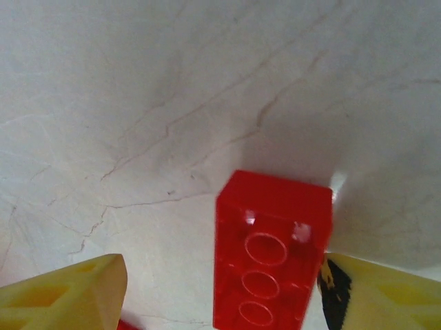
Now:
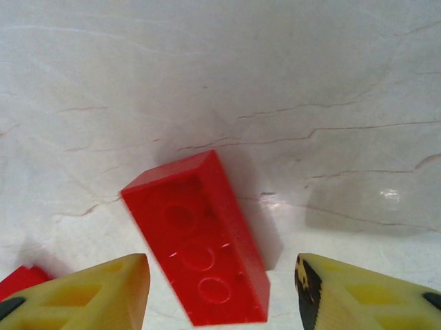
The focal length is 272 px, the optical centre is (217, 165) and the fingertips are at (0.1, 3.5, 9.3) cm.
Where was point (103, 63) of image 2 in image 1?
[31, 136]
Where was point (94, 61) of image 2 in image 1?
[27, 137]
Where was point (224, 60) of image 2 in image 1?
[85, 101]
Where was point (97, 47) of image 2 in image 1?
[23, 127]
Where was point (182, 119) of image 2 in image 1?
[90, 155]
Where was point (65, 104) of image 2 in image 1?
[30, 172]
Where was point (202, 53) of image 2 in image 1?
[72, 103]
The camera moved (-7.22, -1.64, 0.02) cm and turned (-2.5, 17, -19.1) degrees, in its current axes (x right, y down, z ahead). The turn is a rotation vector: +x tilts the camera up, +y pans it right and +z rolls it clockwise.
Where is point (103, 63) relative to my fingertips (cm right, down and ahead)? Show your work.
Same point in image 1: (31, 136)
Lens distortion: small
With the camera's turn undone = (31, 136) rotated by (2.5, -17, 19.1) degrees = (-93, 18)
Shift in x = -93 - 103 = -196 px
Pixels from centre = -93 - 217 = -310 px
Depth = (focal length * move right - pixels from centre * move ahead) / shift = (272 * (-7.22) - (-310) * 0.02) / (-196) = (-1963.84 - (-6.2)) / (-196) = -1957.64 / (-196) = 10.0 cm
Right of the camera = (x - centre x) * depth / focal length = (103 - 217) * 10.0 / 272 = -4.2 cm
Down from the camera = (y - centre y) * depth / focal length = (63 - 165) * 10.0 / 272 = -3.8 cm
From the fingertips = (right, down, depth) - fingertips = (-4.2, -3.8, 10.0) - (0.1, 3.5, 9.3) = (-4.3, -7.3, 0.7) cm
Between the fingers? no
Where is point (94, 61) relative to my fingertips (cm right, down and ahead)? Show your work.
Same point in image 1: (27, 137)
Lens distortion: small
With the camera's turn undone = (27, 137) rotated by (2.5, -17, 19.1) degrees = (-100, 17)
Shift in x = -100 - 94 = -194 px
Pixels from centre = -100 - 217 = -317 px
Depth = (focal length * move right - pixels from centre * move ahead) / shift = (272 * (-7.22) - (-317) * 0.02) / (-194) = (-1963.84 - (-6.34)) / (-194) = -1957.5 / (-194) = 10.1 cm
Right of the camera = (x - centre x) * depth / focal length = (94 - 217) * 10.1 / 272 = -4.6 cm
Down from the camera = (y - centre y) * depth / focal length = (61 - 165) * 10.1 / 272 = -3.9 cm
From the fingertips = (right, down, depth) - fingertips = (-4.6, -3.9, 10.1) - (0.1, 3.5, 9.3) = (-4.7, -7.4, 0.8) cm
Between the fingers? no
